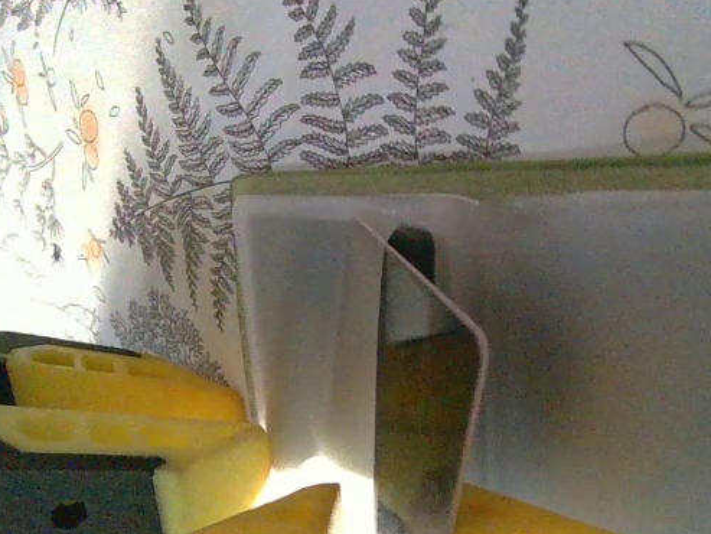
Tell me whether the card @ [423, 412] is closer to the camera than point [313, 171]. Yes
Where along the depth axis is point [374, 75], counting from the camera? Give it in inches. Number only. 4.5
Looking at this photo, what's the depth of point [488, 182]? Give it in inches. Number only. 4.0
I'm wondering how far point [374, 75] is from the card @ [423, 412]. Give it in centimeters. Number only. 6.8
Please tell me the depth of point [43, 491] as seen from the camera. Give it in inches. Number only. 4.0
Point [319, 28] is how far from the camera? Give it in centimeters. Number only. 12.3
